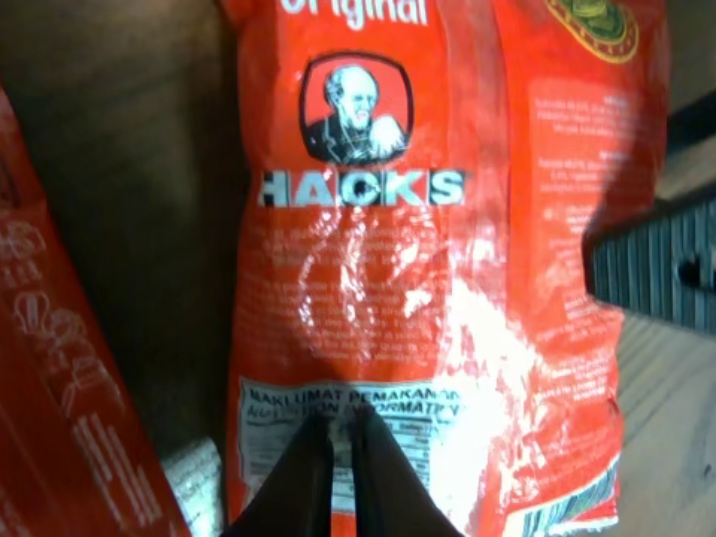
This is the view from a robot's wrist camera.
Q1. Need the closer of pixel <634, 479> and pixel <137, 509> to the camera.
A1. Pixel <137, 509>

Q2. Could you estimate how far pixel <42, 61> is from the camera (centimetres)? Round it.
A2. 8 centimetres

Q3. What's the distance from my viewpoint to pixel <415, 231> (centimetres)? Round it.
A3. 8 centimetres

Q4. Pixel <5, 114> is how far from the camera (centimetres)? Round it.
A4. 8 centimetres

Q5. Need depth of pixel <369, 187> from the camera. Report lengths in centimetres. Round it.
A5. 8 centimetres

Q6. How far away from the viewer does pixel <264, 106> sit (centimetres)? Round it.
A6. 8 centimetres

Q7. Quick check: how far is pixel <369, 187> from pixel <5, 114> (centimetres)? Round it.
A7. 6 centimetres

